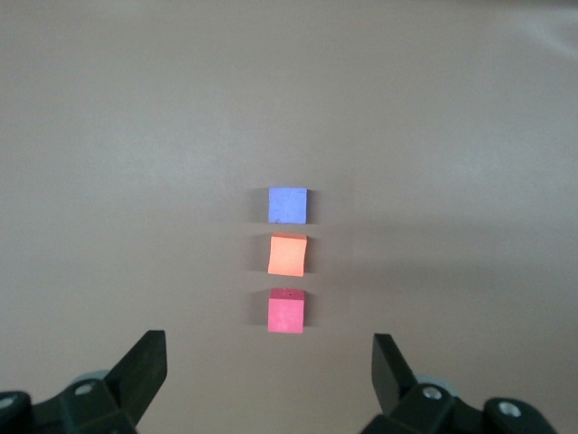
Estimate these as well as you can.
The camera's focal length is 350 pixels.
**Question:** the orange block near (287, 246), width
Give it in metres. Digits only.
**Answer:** 0.056

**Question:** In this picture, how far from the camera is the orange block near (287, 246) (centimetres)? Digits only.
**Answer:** 59.2

